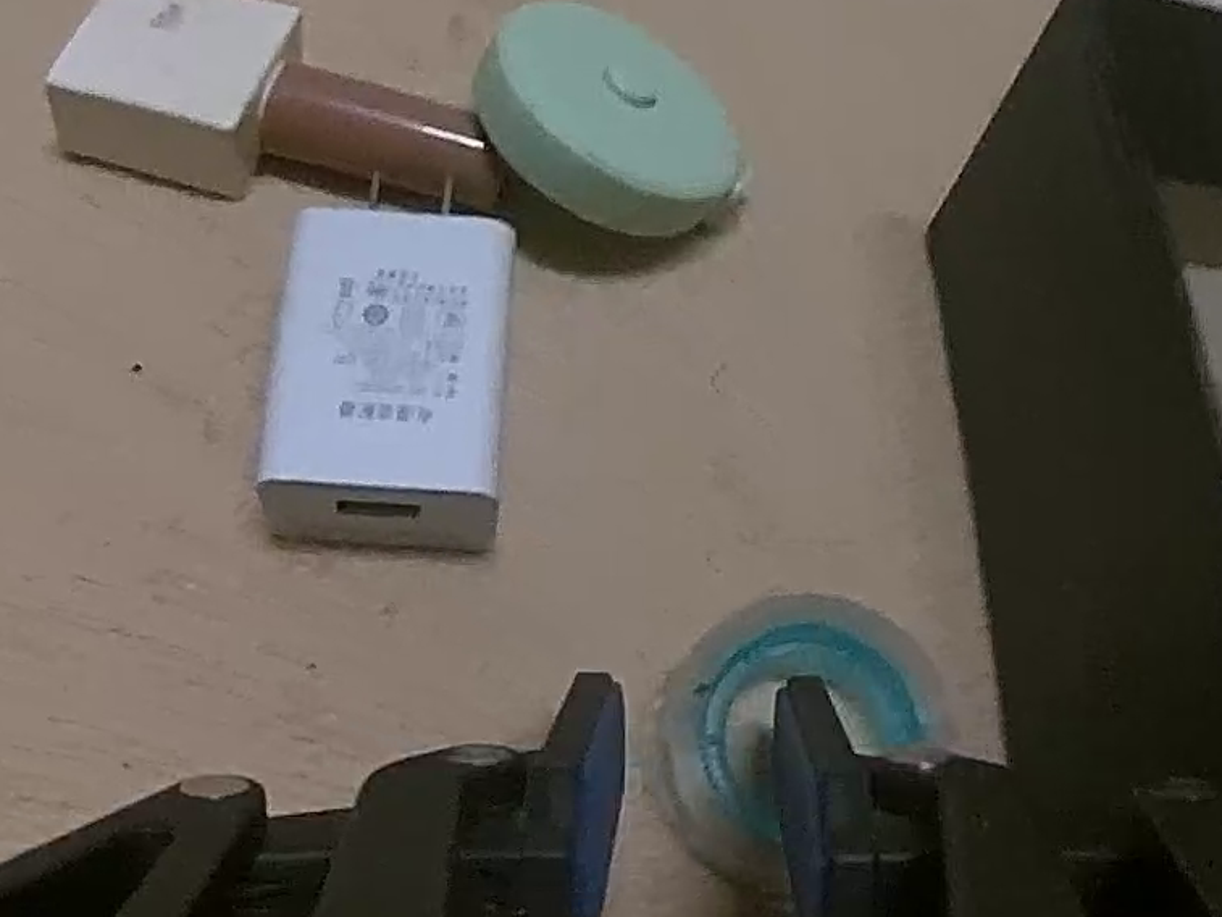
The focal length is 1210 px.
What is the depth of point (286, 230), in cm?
20.3
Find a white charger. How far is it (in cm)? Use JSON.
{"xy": [388, 378], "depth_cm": 17.0}
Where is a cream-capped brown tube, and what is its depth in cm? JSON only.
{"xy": [188, 87], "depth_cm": 18.9}
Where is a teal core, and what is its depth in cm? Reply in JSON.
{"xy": [717, 711], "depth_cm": 17.3}
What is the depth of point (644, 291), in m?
0.21
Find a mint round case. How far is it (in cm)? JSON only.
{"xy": [609, 141], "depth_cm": 19.6}
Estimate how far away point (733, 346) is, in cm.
21.2
